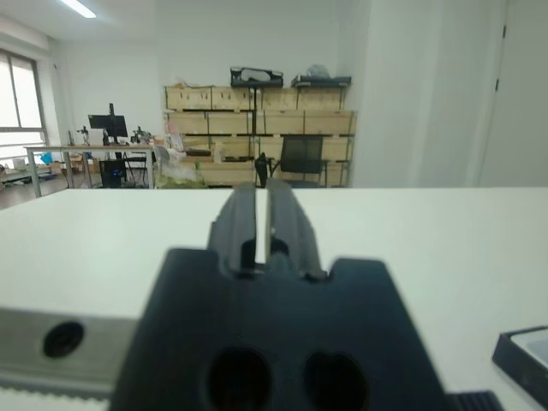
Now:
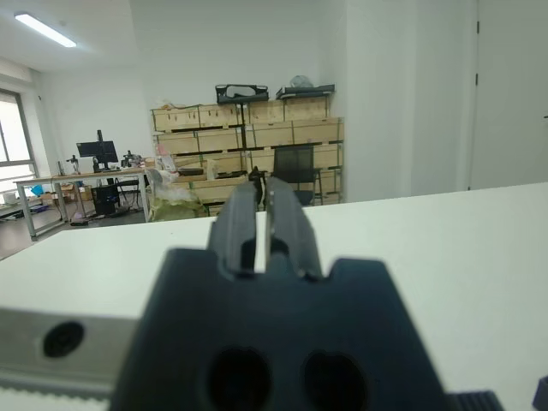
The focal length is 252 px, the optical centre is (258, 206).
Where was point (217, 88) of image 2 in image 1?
[232, 70]
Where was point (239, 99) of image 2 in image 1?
[253, 84]
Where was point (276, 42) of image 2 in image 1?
[296, 28]
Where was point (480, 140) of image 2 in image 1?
[493, 147]
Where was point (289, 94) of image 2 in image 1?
[304, 83]
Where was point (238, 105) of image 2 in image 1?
[251, 90]
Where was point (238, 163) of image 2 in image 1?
[246, 149]
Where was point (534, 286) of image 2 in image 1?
[514, 266]
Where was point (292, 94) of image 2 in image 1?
[307, 83]
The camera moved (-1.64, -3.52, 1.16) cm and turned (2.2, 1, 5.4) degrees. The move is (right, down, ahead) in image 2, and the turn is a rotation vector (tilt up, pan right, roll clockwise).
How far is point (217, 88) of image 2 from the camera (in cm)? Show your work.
Same point in image 1: (232, 70)
Lens distortion: small
Without the rotation = (232, 70) rotated by (-2.2, -1, -5.4) degrees = (216, 85)
Shift in y = 85 - 88 = -3 px, too small to triangulate
Estimated depth ≈ 256.1 cm
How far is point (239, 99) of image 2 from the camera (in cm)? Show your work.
Same point in image 1: (253, 84)
Lens distortion: small
Without the rotation = (253, 84) rotated by (-2.2, -1, -5.4) degrees = (238, 97)
Shift in y = 97 - 99 = -2 px, too small to triangulate
Estimated depth ≈ 253.2 cm
